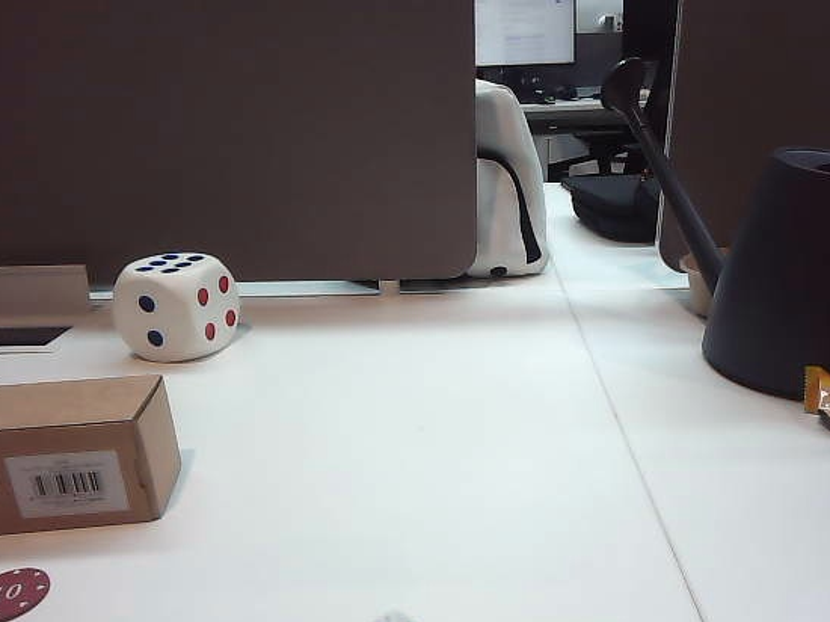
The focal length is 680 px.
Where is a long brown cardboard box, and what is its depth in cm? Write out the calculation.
Location: (65, 447)
Edges: (65, 380), (76, 528)
Apparent size = sqrt((76 - 65)**2 + (528 - 380)**2) = 148 px
Real size ~ 9.0 cm
Distance = focal length * real size / apparent size = 680 * 9.0 / 148 = 41.4 cm
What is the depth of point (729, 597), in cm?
33.9
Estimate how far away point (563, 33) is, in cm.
380.4
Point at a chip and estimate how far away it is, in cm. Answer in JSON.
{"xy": [6, 597], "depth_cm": 34.9}
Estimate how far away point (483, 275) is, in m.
0.830
